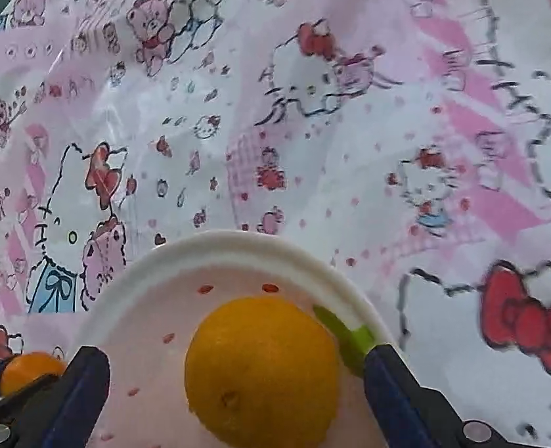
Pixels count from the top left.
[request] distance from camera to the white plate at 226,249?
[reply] about 18.9 centimeters
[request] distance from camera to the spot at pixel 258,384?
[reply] about 12.7 centimeters
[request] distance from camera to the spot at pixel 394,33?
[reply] about 19.7 centimeters
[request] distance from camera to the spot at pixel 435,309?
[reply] about 14.5 centimeters
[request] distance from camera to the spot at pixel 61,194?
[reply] about 28.4 centimeters
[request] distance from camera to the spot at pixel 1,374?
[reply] about 16.9 centimeters
